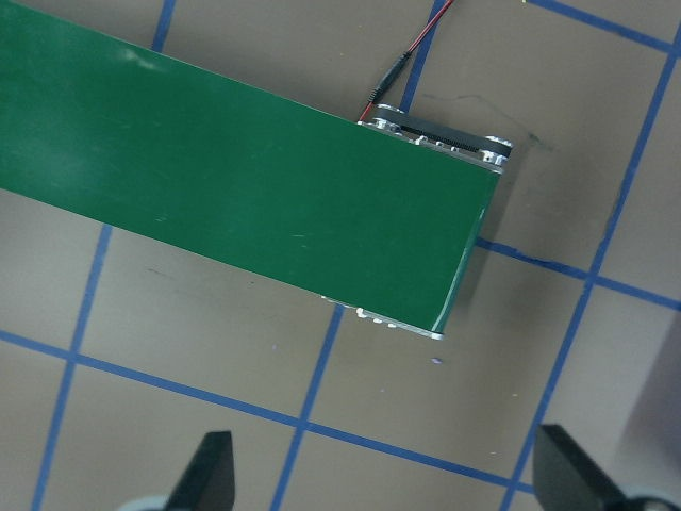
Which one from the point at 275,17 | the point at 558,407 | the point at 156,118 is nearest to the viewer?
the point at 156,118

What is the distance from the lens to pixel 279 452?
1.723 ft

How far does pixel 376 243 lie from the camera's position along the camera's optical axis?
42.8cm

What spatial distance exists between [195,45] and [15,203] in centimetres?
23.7

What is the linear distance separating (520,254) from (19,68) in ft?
1.591

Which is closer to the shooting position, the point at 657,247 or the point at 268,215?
the point at 268,215

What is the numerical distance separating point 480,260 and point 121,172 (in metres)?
0.347

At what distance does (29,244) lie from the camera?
0.490 meters

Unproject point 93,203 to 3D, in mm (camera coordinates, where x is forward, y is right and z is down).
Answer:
(416, -213, -43)

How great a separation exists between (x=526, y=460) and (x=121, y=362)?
44.3 centimetres

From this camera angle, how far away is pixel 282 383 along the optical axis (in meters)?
0.515

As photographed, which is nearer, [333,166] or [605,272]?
[333,166]

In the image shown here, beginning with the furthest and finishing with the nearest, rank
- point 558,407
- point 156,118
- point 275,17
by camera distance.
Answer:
point 558,407
point 275,17
point 156,118

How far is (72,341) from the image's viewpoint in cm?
50.4

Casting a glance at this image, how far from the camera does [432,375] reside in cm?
51.9

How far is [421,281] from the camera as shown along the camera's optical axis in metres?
0.432

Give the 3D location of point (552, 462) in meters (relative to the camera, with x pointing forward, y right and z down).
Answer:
(0.132, 0.056, 0.056)

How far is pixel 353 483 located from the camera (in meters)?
0.532

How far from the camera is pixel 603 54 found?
1.581ft

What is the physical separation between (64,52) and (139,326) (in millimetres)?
261

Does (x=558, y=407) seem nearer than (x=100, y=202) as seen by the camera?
No

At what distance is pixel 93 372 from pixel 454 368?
1.236 ft

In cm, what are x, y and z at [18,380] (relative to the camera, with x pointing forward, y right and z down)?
(50.8, -33.8, 13.0)
